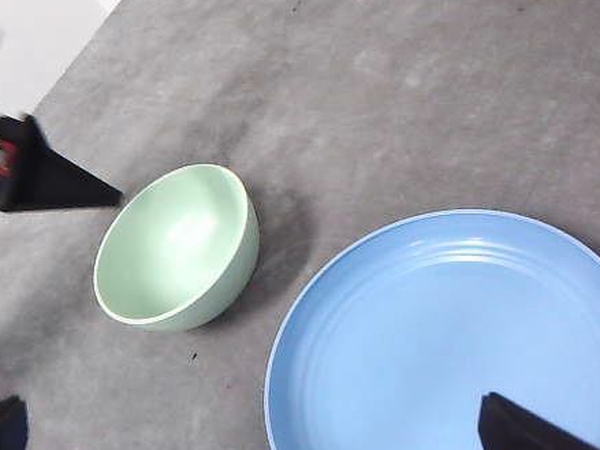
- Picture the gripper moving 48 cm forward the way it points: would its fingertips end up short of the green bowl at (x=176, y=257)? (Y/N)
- N.
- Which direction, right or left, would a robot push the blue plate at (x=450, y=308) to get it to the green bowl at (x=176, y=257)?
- Left.
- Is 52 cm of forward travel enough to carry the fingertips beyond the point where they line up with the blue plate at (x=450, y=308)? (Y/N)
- Y.
